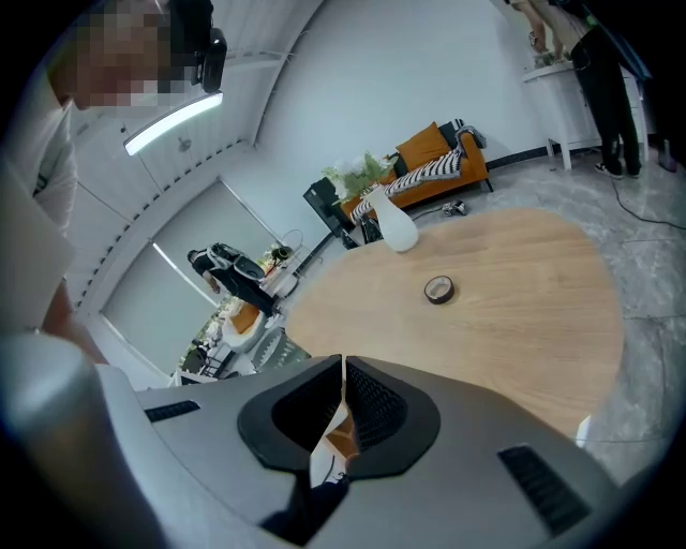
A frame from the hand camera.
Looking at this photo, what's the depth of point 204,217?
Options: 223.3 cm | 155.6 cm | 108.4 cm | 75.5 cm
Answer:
223.3 cm
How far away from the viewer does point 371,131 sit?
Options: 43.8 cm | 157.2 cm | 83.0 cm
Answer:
157.2 cm
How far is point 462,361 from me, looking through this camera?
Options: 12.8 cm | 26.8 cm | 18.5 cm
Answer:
18.5 cm
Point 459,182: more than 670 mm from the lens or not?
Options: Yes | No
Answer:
Yes
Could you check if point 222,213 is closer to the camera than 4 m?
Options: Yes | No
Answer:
Yes
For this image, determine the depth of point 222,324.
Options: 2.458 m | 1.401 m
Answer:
2.458 m
